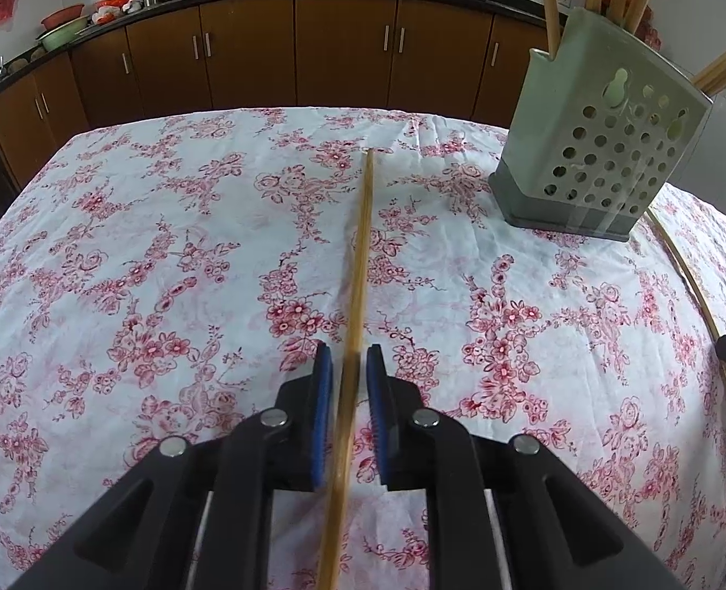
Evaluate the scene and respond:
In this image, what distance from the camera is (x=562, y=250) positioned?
0.183 metres

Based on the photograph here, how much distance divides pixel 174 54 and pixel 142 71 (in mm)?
186

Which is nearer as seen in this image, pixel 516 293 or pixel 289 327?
pixel 289 327

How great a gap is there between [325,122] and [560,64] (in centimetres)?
19.4

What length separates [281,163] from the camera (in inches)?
8.20

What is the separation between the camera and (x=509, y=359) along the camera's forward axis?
0.136 m

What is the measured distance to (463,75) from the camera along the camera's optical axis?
1046mm

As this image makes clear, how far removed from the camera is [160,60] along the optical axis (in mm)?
901

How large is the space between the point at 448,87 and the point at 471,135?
111.0 cm

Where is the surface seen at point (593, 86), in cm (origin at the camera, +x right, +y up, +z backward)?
(11.7, 10.0, -10.9)

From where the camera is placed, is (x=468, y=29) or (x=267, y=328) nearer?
(x=267, y=328)

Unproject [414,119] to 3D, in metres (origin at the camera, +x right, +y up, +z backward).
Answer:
(0.048, 0.158, -0.266)

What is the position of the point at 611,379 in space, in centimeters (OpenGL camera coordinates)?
(12.9, -4.6, -13.1)

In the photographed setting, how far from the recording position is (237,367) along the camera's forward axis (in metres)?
0.124

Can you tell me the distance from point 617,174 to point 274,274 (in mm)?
215

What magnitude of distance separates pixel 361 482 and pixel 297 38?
52.04 inches

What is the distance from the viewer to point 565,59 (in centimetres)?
10.7

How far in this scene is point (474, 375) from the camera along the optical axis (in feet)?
0.428

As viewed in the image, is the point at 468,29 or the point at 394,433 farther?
the point at 468,29

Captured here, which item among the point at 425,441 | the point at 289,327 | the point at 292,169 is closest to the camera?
the point at 425,441

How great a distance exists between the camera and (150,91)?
100.6 cm

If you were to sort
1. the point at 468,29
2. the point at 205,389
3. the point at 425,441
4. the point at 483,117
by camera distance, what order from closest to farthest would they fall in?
the point at 425,441 < the point at 205,389 < the point at 468,29 < the point at 483,117

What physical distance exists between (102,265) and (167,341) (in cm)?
7.5
